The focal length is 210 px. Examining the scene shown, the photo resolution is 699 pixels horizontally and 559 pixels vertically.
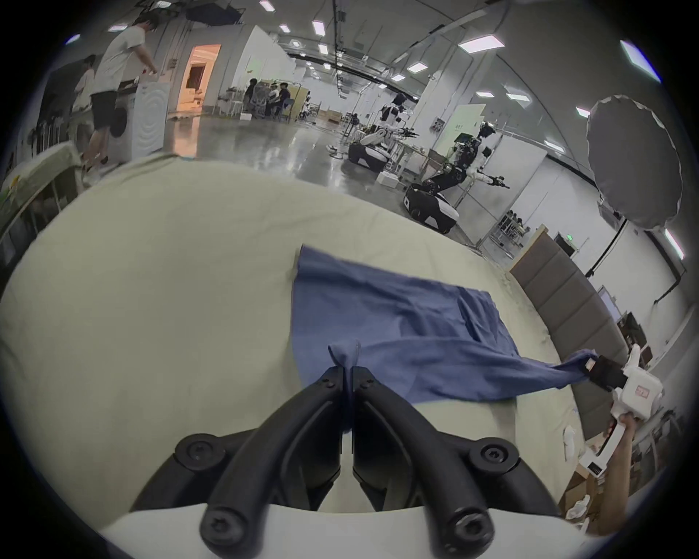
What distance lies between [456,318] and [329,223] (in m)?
0.379

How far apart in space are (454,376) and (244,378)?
322 millimetres

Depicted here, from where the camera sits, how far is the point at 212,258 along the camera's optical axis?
286 mm

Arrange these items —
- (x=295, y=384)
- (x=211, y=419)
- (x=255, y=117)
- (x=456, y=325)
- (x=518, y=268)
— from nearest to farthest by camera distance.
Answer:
(x=211, y=419)
(x=295, y=384)
(x=456, y=325)
(x=518, y=268)
(x=255, y=117)

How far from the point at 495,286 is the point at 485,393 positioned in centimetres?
59.4

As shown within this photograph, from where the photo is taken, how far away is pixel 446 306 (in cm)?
43.8

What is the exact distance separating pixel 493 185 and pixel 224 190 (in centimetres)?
266.8

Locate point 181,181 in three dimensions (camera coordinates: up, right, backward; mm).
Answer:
(272, -462, -399)

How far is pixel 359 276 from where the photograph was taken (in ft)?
1.254

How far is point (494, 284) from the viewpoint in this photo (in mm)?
744

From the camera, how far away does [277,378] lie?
211 millimetres

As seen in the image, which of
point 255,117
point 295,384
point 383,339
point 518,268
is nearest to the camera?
point 295,384

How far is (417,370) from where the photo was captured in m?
0.270

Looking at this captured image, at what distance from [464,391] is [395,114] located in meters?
3.894

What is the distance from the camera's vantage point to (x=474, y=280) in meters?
0.658

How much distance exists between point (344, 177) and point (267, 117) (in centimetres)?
460.9

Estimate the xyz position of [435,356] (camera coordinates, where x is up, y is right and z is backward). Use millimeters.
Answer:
(-128, 145, -315)

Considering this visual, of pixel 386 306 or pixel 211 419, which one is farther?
pixel 386 306

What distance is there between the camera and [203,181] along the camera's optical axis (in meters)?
0.433

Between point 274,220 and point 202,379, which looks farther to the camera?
point 274,220

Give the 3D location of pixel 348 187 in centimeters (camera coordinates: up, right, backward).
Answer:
(108.9, -1.7, -225.8)

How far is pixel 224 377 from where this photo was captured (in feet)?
0.603

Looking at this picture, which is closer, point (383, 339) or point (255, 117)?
point (383, 339)
